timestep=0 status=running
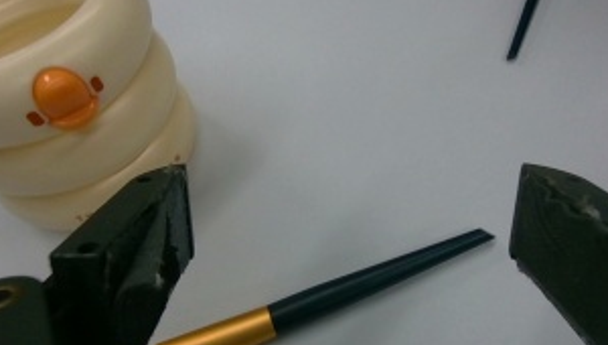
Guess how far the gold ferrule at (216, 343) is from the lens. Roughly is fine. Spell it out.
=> One hundred seventy-three millimetres.
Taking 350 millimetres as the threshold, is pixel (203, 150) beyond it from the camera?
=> Nope.
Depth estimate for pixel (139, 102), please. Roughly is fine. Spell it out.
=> One hundred eighty millimetres.
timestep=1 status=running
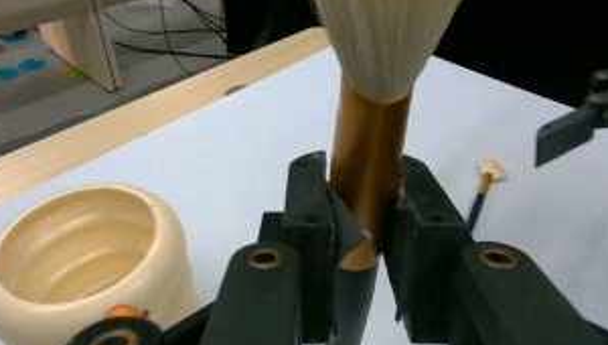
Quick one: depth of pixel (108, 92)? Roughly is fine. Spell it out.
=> One thousand seven hundred seventy-six millimetres.
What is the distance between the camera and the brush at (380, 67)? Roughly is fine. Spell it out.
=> Seventy-six millimetres.
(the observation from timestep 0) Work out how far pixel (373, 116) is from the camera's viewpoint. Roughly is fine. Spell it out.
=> Two hundred forty-two millimetres.
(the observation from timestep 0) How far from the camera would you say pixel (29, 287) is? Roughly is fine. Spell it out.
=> Sixty-five millimetres.
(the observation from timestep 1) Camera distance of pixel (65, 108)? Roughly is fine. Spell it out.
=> One thousand six hundred seventy-nine millimetres.
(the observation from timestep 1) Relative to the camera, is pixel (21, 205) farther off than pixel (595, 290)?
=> Yep.
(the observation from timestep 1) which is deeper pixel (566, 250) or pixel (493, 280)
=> Pixel (566, 250).
